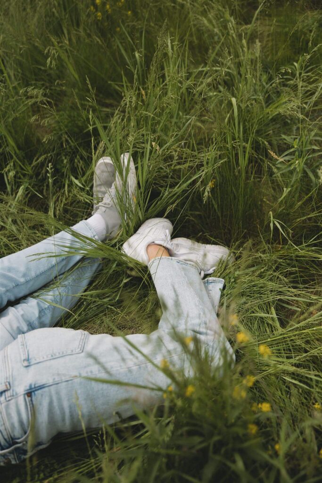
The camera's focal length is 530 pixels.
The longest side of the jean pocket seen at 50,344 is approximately sixteen centimetres.
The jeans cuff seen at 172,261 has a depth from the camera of one hundred forty-nine centimetres.
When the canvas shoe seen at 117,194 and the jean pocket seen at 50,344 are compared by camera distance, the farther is the canvas shoe.
